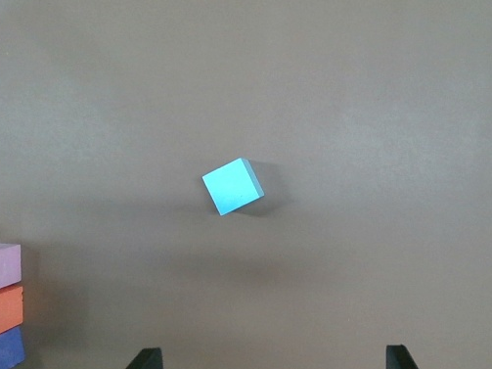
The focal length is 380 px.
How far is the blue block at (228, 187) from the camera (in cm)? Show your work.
Real span ~ 6.4 cm
Edges: (212, 196), (254, 175)
Span in pixels = sqrt((254 - 212)**2 + (196 - 175)**2) = 47 px
Distance = focal length * real span / span in pixels = 380 * 6.4 / 47 = 51.7 cm
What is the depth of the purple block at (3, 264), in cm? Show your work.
Real span ~ 6.5 cm
Edges: (3, 244), (3, 287)
Span in pixels = 287 - 244 = 43 px
Distance = focal length * real span / span in pixels = 380 * 6.5 / 43 = 57.4 cm
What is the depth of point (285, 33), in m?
0.545
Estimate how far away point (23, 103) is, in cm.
57.4
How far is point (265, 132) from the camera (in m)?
0.560
